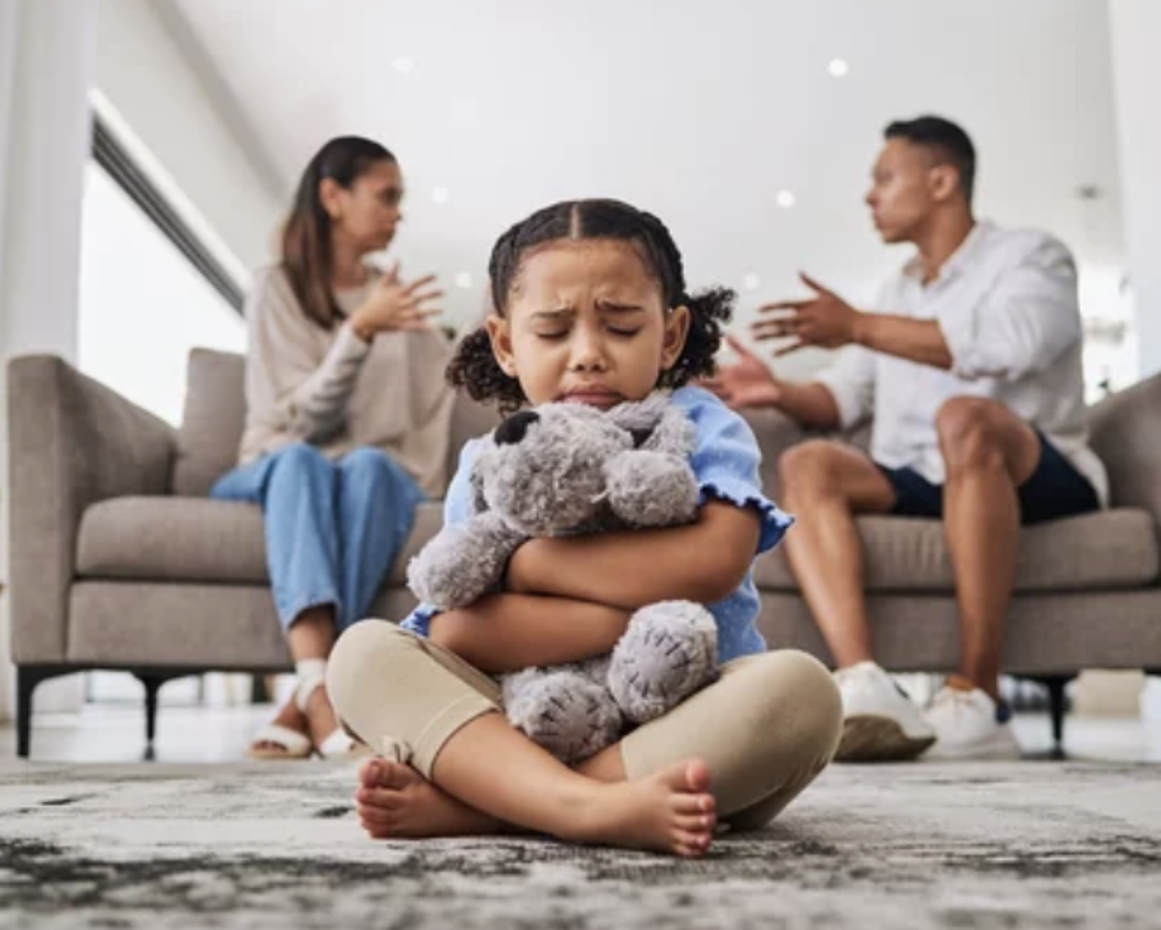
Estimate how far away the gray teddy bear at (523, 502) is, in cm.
87.7
